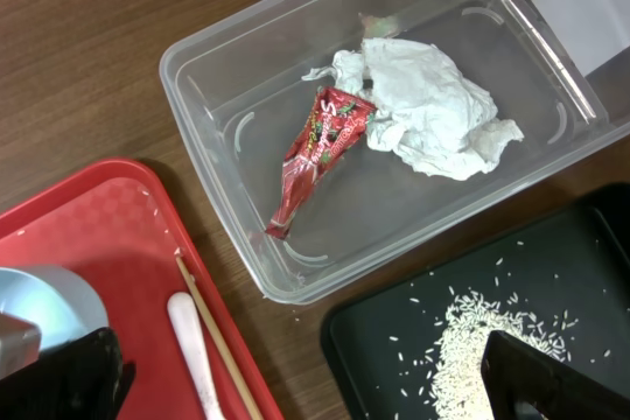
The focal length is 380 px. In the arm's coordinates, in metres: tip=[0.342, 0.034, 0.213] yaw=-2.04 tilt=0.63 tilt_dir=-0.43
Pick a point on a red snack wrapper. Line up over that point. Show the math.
Red snack wrapper: at (342, 112)
Spot straight below the gripper: (309, 305)
Offset right in the image: about 0.027 m
Offset up in the image: about 0.158 m
Image right, in the arm's axes = (cos(yaw), sin(yaw)) = (cos(-2.04), sin(-2.04)) = (-0.452, -0.892)
Image up, in the arm's axes = (-sin(yaw), cos(yaw)) = (0.892, -0.452)
Move = offset right * image right + offset up * image up = 0.027 * (-0.452, -0.892) + 0.158 * (0.892, -0.452) = (0.129, -0.096) m
Target = tip + move = (0.342, 0.034) + (0.129, -0.096) = (0.471, -0.062) m
Length of the move = sqrt(0.129^2 + (-0.096)^2) = 0.161 m
Lined up before the move (within 0.02 m)? 0.161 >= 0.02, so no
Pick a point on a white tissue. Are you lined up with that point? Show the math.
White tissue: at (435, 124)
Spot straight below the gripper: (309, 305)
Offset right in the image: about 0.092 m
Offset up in the image: about 0.132 m
Image right, in the arm's axes = (cos(yaw), sin(yaw)) = (cos(-2.04), sin(-2.04)) = (-0.452, -0.892)
Image up, in the arm's axes = (-sin(yaw), cos(yaw)) = (0.892, -0.452)
Move = offset right * image right + offset up * image up = 0.092 * (-0.452, -0.892) + 0.132 * (0.892, -0.452) = (0.076, -0.142) m
Target = tip + move = (0.342, 0.034) + (0.076, -0.142) = (0.418, -0.108) m
Length of the move = sqrt(0.076^2 + (-0.142)^2) = 0.161 m
Lined up (within 0.02 m)? 0.161 >= 0.02, so no
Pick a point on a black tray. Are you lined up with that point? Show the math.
Black tray: at (599, 249)
Spot straight below the gripper: (309, 305)
Offset right in the image: about 0.241 m
Offset up in the image: about 0.047 m
Image right, in the arm's axes = (cos(yaw), sin(yaw)) = (cos(-2.04), sin(-2.04)) = (-0.452, -0.892)
Image up, in the arm's axes = (-sin(yaw), cos(yaw)) = (0.892, -0.452)
Move = offset right * image right + offset up * image up = 0.241 * (-0.452, -0.892) + 0.047 * (0.892, -0.452) = (-0.067, -0.236) m
Target = tip + move = (0.342, 0.034) + (-0.067, -0.236) = (0.275, -0.202) m
Length of the move = sqrt((-0.067)^2 + (-0.236)^2) = 0.245 m
Lined up (within 0.02 m)? 0.245 >= 0.02, so no
